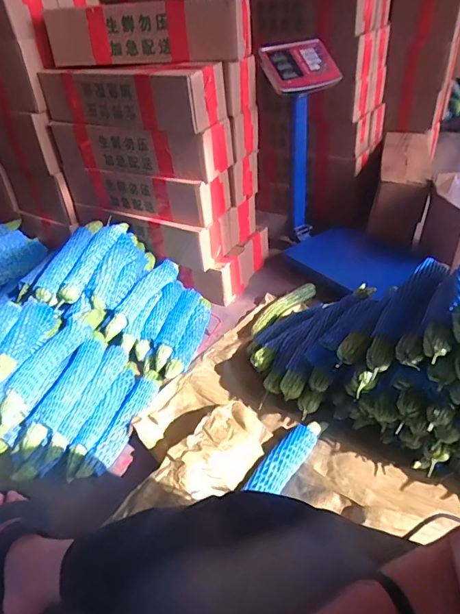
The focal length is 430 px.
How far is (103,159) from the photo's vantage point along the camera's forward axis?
49.62 inches

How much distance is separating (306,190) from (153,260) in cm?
63.3

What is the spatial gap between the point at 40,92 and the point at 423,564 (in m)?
1.393

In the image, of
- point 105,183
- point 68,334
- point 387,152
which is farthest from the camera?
point 387,152

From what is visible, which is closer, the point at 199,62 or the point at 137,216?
the point at 199,62

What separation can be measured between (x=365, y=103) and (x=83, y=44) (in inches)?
35.36

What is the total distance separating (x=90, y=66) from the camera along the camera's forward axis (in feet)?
3.827

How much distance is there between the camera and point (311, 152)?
1.458 metres

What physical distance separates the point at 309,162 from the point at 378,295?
0.657 metres

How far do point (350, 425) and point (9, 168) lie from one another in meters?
1.346

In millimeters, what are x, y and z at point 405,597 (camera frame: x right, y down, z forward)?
(145, 239, 357)

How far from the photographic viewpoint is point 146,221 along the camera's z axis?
4.156 ft

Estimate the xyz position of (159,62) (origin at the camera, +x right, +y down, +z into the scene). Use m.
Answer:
(-0.184, -0.636, 1.126)

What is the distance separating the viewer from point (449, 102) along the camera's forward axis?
2366mm

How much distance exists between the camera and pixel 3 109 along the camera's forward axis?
1331 mm

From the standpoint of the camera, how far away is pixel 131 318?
110.7 centimetres

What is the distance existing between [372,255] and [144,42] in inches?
35.65

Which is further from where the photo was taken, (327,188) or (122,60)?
(327,188)

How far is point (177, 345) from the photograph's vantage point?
1.104 meters

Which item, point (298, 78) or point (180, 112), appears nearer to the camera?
point (180, 112)

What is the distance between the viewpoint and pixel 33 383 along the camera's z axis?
91.0 centimetres

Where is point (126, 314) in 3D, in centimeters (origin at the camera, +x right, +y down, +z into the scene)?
(-26.2, 2.0, 110.3)

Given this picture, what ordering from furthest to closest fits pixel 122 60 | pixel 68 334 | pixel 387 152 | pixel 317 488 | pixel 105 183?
1. pixel 387 152
2. pixel 105 183
3. pixel 122 60
4. pixel 68 334
5. pixel 317 488
